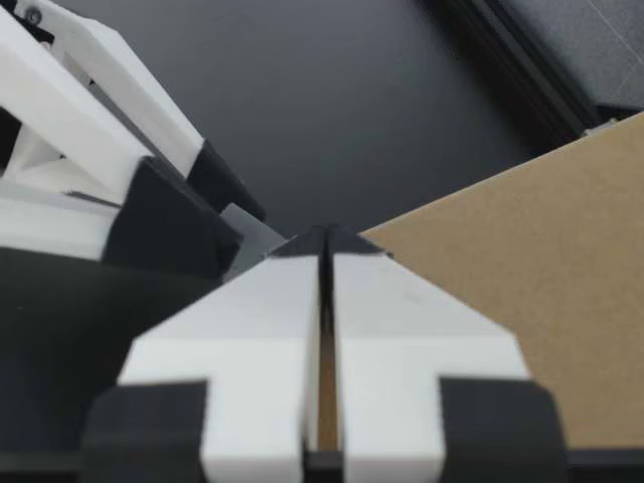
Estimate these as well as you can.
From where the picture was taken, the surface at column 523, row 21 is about 27.3cm away.
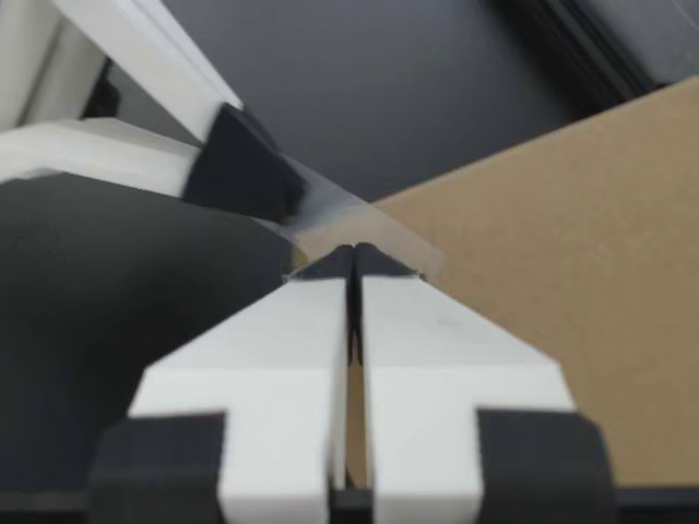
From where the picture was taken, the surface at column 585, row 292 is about 16.3cm away.
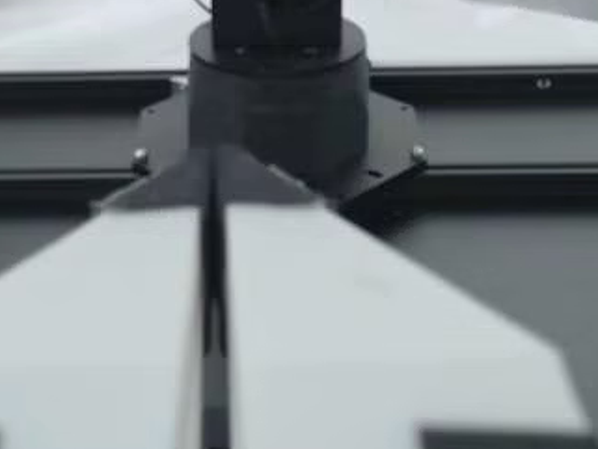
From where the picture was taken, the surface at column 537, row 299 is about 71.9cm away.
